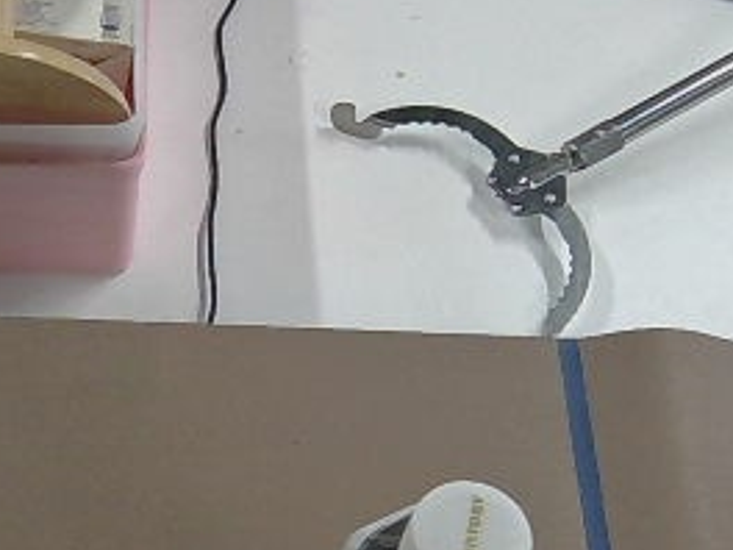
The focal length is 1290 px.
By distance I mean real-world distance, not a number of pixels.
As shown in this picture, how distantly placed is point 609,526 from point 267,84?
0.401 metres

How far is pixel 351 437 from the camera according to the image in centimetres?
56.9

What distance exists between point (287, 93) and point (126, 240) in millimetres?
178

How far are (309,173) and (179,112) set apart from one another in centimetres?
9.4

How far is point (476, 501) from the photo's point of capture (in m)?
0.320

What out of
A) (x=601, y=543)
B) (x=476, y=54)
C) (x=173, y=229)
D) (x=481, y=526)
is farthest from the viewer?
(x=476, y=54)

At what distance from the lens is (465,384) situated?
0.594m

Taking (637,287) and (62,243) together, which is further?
(637,287)

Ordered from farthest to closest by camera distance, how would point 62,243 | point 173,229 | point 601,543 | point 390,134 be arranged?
point 390,134, point 173,229, point 62,243, point 601,543

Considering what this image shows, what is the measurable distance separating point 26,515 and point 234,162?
32.5 cm

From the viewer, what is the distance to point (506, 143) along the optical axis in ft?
2.674

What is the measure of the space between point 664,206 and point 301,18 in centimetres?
27.1

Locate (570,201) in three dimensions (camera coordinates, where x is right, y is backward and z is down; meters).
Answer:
(0.125, -0.811, -0.045)

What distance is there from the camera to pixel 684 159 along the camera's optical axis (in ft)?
2.767

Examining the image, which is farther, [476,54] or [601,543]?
[476,54]

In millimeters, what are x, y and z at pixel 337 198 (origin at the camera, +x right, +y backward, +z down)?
(-18, -790, -46)

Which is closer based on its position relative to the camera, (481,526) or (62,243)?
(481,526)

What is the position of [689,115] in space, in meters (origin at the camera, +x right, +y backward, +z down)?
(0.209, -0.868, -0.103)

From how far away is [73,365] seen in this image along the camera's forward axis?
573 millimetres

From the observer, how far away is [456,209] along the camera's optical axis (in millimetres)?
796

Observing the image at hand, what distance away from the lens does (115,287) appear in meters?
0.729

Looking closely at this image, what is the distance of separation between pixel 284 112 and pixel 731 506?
38.9 centimetres

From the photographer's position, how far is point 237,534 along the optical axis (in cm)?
53.5
